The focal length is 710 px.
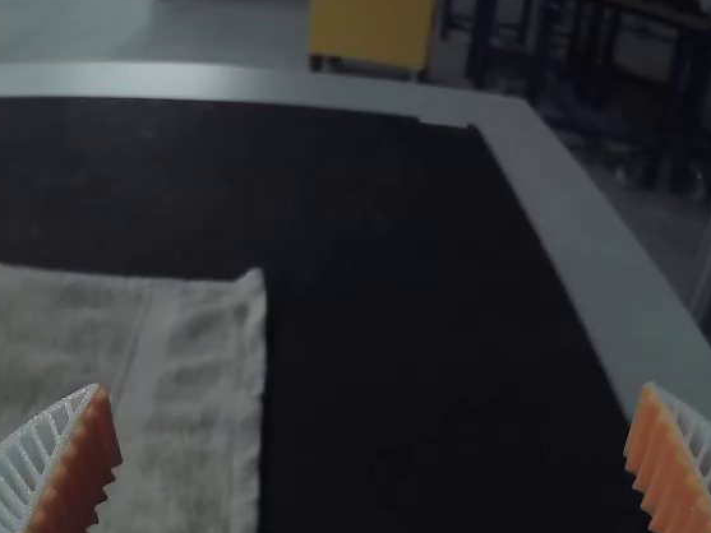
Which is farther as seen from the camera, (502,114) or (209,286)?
(502,114)

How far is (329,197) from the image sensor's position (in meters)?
0.67

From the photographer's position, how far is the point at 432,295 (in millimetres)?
527

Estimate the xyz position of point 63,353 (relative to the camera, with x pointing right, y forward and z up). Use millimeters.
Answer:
(-182, 401, -53)

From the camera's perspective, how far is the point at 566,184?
0.80 metres

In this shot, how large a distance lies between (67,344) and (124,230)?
173mm

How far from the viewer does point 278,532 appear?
31.2 centimetres

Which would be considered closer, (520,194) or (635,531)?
(635,531)

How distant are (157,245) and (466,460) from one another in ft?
1.01

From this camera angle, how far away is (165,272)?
1.675 ft

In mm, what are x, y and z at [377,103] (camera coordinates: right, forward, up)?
(31, 989, 234)

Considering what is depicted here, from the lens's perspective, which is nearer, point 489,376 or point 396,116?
point 489,376

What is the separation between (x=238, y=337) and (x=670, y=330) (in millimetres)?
343

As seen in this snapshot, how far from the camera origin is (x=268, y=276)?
0.52m

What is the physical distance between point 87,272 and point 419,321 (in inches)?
9.83

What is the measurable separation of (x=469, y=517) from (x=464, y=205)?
15.91 inches

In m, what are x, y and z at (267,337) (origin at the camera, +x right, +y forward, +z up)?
(-0.057, 0.452, -0.046)

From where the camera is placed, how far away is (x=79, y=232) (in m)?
0.55

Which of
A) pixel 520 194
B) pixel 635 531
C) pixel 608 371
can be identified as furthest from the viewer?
pixel 520 194

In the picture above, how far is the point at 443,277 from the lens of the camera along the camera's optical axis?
554 millimetres

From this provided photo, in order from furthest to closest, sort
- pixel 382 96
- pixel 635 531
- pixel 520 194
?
pixel 382 96
pixel 520 194
pixel 635 531

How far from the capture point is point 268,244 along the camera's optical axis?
0.57m

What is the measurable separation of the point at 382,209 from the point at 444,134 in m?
0.28
